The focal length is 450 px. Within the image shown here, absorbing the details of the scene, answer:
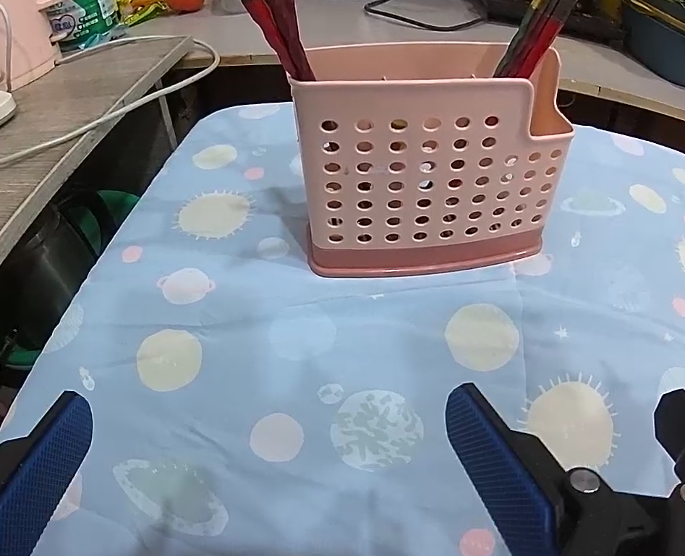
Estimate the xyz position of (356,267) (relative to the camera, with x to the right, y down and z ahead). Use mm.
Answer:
(10, -7, 317)

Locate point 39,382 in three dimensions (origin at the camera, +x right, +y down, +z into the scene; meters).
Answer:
(-0.208, 0.077, 0.252)

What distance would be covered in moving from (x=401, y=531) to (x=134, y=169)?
65.8cm

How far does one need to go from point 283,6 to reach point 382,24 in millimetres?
503

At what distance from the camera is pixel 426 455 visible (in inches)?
9.13

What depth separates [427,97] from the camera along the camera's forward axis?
0.221 metres

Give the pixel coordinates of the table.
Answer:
(336, 515)

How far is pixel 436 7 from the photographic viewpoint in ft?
2.254

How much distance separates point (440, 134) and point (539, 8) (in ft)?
0.335

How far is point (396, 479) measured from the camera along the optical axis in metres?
0.223

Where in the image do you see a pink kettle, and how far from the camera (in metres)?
(24, 2), 0.398 metres

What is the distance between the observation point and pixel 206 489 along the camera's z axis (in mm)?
216

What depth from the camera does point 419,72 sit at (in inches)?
10.75

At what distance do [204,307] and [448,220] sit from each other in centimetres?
17.8

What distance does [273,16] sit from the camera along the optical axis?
0.183 metres

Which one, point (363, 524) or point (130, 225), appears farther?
point (130, 225)

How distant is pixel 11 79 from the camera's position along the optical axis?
0.439 m

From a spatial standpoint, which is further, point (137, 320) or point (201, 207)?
point (201, 207)

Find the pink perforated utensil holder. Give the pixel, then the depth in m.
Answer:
(422,174), 0.260 m

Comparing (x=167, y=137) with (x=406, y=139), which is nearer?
(x=406, y=139)

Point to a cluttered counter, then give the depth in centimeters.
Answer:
[134, 58], 46.9 centimeters
